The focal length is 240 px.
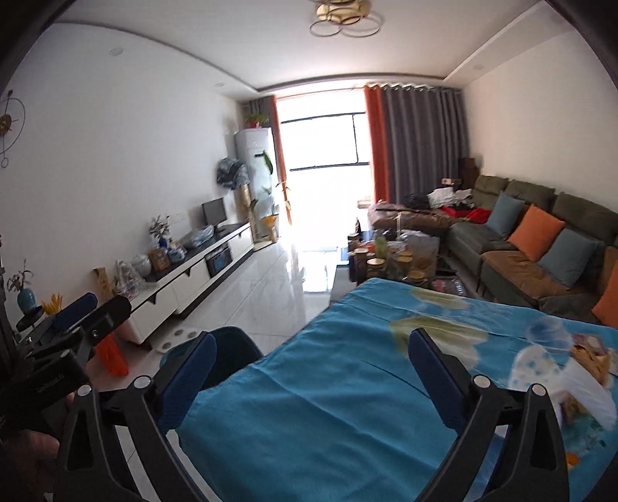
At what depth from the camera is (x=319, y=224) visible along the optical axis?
411.0 centimetres

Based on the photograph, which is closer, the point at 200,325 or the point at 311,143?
the point at 200,325

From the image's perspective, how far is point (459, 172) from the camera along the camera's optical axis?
299.1cm

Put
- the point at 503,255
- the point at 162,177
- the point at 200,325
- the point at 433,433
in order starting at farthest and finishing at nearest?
the point at 162,177
the point at 200,325
the point at 503,255
the point at 433,433

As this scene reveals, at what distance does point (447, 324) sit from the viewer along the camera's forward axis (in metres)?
0.339

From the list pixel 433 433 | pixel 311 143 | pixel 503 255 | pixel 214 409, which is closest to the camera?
pixel 433 433

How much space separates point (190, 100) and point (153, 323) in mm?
2531

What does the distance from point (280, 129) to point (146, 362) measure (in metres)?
3.615

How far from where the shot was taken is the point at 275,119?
3.270 m

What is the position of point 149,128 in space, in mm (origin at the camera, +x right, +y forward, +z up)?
(-1551, 1589, 1337)

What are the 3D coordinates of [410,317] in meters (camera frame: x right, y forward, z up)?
(0.168, 0.372, -0.085)

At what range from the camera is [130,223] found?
1.565m

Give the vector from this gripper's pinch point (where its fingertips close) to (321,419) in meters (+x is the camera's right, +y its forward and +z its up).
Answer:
(0.011, 0.094, -0.131)

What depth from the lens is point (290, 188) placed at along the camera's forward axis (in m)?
3.783

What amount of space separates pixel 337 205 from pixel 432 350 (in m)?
4.216

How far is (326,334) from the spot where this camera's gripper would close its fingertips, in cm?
24.3

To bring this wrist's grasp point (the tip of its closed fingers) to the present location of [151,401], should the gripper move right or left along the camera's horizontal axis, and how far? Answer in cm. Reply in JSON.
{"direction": "left", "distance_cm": 5.5}

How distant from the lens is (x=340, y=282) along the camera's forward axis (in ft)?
4.277

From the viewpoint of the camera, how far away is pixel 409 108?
287.4 centimetres

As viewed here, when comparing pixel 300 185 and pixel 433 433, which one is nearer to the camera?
pixel 433 433

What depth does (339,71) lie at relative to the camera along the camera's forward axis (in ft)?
8.165

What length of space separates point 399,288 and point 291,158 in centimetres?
398.6

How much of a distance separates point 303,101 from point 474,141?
9.536 ft

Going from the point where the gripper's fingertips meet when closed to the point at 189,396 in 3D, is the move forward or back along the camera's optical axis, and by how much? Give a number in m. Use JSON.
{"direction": "back", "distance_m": 0.055}

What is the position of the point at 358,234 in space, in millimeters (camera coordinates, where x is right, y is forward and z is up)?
(313, 1544, 223)

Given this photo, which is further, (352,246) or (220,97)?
(220,97)

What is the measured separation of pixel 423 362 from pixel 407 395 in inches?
7.78
